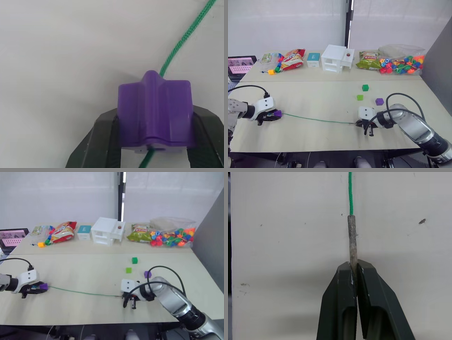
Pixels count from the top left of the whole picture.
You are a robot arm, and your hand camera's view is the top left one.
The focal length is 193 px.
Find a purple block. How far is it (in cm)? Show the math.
Position in the image: (154, 115)
Opposite edges: (117, 109), (192, 109)
Size in the image = 192 - 117 = 75 px
Actual size ≈ 3.1 cm
Distance from the camera = focal length × actual size / size in the image = 193 × 3.1 / 75 = 8.0 cm
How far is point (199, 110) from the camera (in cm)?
8.2
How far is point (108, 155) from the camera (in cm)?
6.3
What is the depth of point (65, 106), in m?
0.12
